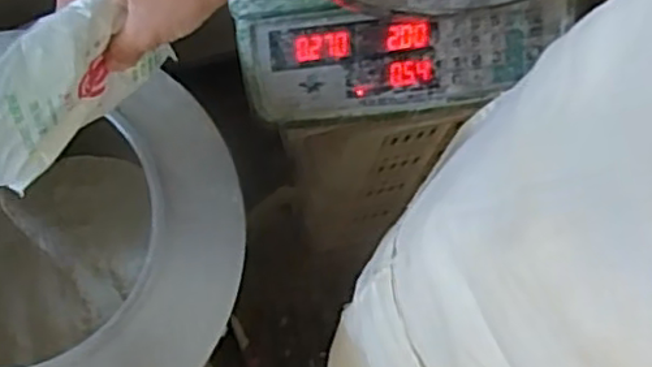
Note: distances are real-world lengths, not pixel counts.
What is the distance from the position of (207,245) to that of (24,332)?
0.279 m

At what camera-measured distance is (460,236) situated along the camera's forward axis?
366 millimetres

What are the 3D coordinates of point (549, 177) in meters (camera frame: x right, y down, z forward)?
(0.078, -0.002, 0.290)

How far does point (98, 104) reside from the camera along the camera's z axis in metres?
0.513

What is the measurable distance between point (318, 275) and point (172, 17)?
3.088 ft

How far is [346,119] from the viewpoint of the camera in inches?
29.94

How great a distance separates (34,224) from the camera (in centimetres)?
56.7

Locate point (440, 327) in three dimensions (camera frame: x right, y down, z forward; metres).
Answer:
(0.060, 0.078, 0.427)

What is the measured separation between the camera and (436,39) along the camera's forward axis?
0.759 m

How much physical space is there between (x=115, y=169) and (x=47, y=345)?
0.673 feet

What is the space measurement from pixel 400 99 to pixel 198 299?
306 mm

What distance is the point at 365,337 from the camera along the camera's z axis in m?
0.588

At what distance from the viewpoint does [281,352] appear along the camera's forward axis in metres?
1.271

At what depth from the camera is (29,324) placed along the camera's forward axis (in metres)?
0.736

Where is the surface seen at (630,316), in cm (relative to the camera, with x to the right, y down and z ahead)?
(8.9, 4.0, 24.5)

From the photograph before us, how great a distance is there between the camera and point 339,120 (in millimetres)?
760
